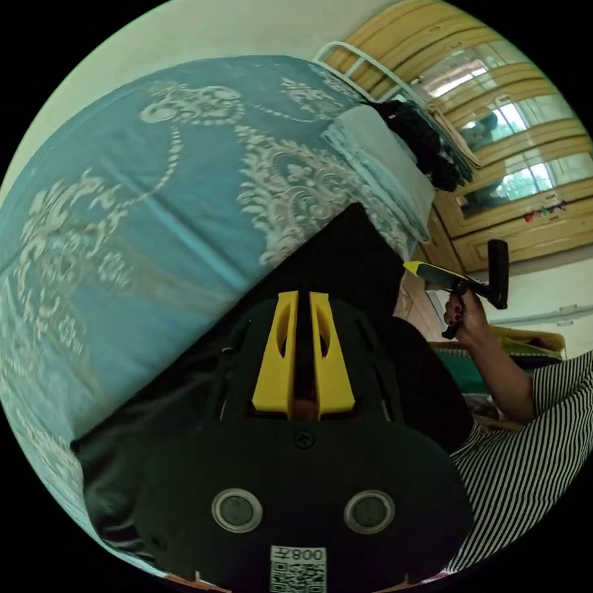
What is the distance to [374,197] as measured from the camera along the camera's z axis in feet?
1.29

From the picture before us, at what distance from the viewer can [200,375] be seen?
180 millimetres

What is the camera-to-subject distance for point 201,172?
0.754 ft

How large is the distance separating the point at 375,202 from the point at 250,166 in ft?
0.99

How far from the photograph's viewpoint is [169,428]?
5.98 inches

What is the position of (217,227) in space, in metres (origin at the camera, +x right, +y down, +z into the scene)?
(-0.110, -0.097, 0.233)

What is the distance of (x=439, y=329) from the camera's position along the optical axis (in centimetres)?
158.9

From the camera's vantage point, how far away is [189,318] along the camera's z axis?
204mm

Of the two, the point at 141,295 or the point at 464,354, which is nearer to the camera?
the point at 141,295

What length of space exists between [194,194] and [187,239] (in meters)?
0.07

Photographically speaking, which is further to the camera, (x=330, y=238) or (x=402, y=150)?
(x=402, y=150)

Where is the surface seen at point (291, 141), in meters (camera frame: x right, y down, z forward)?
(-0.013, -0.330, 0.312)

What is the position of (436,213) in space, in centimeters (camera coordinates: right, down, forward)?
(95.6, -58.1, 97.2)

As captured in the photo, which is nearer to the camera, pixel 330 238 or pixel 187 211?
pixel 187 211

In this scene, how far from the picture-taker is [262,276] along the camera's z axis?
252mm

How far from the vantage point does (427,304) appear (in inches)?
58.76

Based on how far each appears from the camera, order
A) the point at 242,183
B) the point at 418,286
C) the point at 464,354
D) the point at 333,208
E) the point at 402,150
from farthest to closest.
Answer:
1. the point at 418,286
2. the point at 464,354
3. the point at 402,150
4. the point at 333,208
5. the point at 242,183

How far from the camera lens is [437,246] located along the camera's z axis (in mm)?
1152

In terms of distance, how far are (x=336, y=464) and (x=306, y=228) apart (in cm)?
30.3

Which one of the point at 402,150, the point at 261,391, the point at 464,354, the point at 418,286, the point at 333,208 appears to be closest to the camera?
the point at 261,391

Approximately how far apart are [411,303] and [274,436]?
1629 millimetres

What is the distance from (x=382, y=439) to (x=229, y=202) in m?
0.30
